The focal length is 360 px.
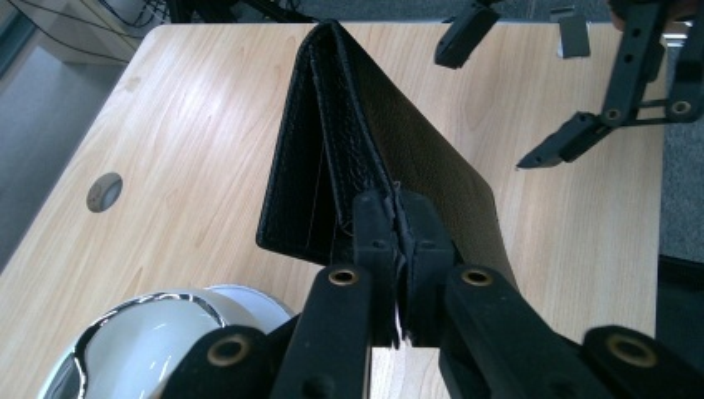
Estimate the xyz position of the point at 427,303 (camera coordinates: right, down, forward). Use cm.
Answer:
(1.7, 2.3, 8.0)

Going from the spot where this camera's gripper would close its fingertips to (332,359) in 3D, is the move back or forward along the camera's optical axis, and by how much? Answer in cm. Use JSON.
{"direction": "back", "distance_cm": 6.0}

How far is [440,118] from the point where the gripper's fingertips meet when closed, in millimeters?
230

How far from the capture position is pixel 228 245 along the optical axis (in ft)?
1.086

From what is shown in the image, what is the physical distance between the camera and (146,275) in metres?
0.345

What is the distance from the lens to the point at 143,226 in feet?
1.210

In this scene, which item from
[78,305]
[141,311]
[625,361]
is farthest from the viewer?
[78,305]

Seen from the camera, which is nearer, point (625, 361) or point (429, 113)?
point (625, 361)

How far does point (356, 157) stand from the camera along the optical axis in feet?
0.395

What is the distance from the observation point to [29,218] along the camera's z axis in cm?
130.6

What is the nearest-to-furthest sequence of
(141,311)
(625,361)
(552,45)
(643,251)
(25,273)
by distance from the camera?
(625,361), (141,311), (643,251), (552,45), (25,273)

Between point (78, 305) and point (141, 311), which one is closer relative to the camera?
point (141, 311)

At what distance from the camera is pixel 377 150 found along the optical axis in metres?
0.118

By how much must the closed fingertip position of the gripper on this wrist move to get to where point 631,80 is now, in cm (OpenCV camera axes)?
(10.8, -5.7, 3.6)

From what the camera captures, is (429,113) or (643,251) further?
(429,113)

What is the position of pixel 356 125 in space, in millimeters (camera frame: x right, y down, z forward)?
(1, -25, 123)

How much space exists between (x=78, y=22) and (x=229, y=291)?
1596 millimetres

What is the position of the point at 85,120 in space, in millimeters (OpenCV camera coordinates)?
(-1078, -320, 1443)

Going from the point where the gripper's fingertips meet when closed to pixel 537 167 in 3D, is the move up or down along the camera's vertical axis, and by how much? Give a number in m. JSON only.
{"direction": "up", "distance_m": 0.024}

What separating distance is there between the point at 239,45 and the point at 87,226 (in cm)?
26.9

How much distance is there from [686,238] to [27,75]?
2505 millimetres

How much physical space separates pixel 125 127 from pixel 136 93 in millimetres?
50

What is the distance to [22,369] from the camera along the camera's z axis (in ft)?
1.125

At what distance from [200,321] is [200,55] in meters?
0.348

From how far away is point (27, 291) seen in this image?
0.380 meters

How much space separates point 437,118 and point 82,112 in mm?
1676

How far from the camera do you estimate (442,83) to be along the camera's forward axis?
331 mm
